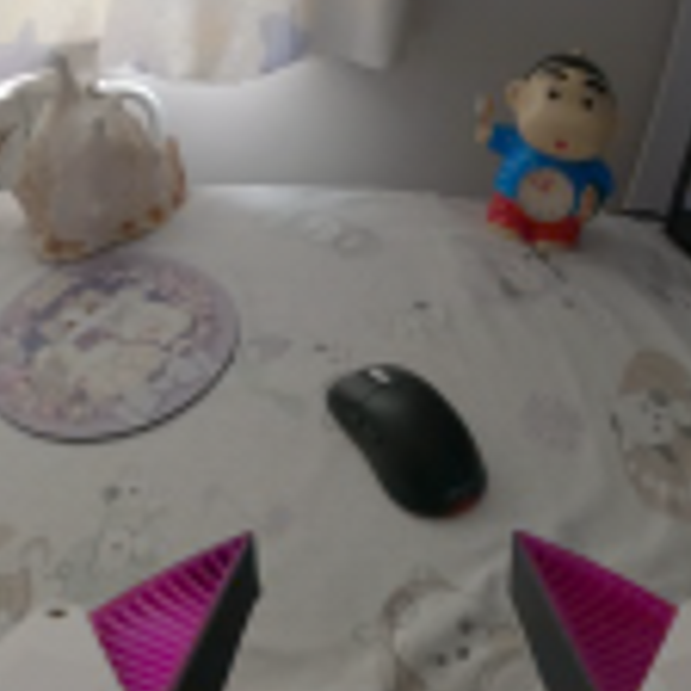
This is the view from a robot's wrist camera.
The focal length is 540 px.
Prompt: Depth to the cartoon figurine, please. In millimeters, please. Tell me briefly.
Response: Maybe 517 millimetres.

Prompt: quick q: the point at column 3, row 434 farther from cam than the point at column 558, row 225? Write 1 for yes and 0 for no.
Response: 0

Prompt: Tell me the distance from the viewpoint to the round patterned plate near column 107, row 348. In millimeters, please. Tell me briefly.
Response: Somewhere near 393 millimetres.

Prompt: Give a pixel on a black computer mouse, and its distance along the optical axis in millimeters.
Response: column 410, row 434, 323 millimetres

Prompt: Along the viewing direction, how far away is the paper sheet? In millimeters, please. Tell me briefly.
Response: I don't see a paper sheet.

Prompt: Where in the image can you see the white teapot-like jug?
Response: column 89, row 157

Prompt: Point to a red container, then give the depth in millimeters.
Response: This image doesn't seem to have a red container in it.

